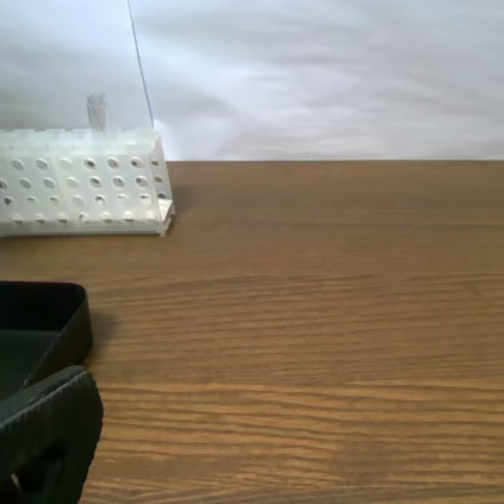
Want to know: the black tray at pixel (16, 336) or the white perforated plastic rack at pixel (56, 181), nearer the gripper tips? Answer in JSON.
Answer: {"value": "black tray"}
